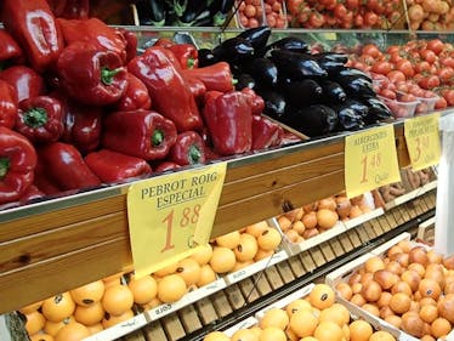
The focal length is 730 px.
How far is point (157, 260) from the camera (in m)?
1.246
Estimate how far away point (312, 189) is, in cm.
148.6
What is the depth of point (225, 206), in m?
1.312
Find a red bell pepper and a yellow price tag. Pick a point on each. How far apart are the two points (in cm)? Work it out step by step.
Red bell pepper: pixel (166, 89), depth ≈ 138.8 cm
Yellow price tag: pixel (172, 215), depth ≈ 124.5 cm
Gap in the image plane ≈ 23.5 cm
Depth gap = 138.8 − 124.5 = 14.3 cm
Total distance = √(gap in the image plane² + depth gap²) = √(23.5² + 14.3²) = 27.5 cm
